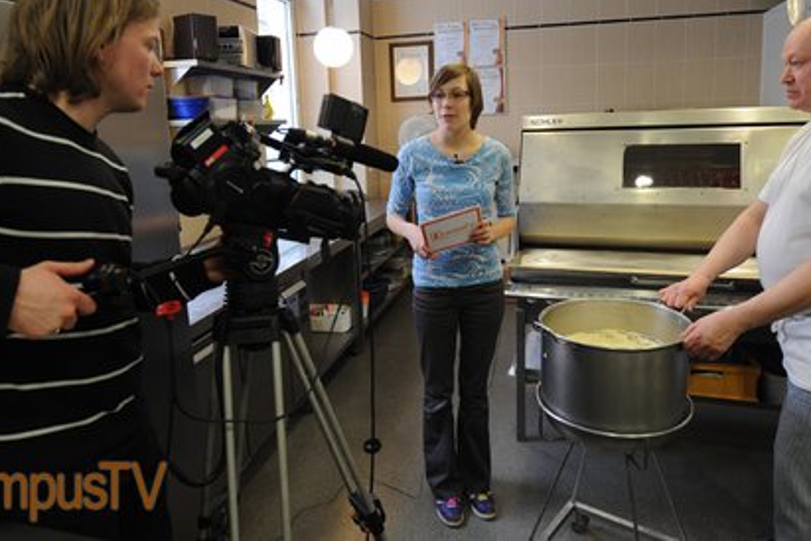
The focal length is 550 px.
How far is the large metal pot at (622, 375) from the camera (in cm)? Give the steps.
Edges: (540, 366), (689, 366)
Physical size ≈ 29.3 cm
Apparent size = 689 − 540 = 149 px
Distance = focal length × physical size / apparent size = 550 × 29.3 / 149 = 108.2 cm
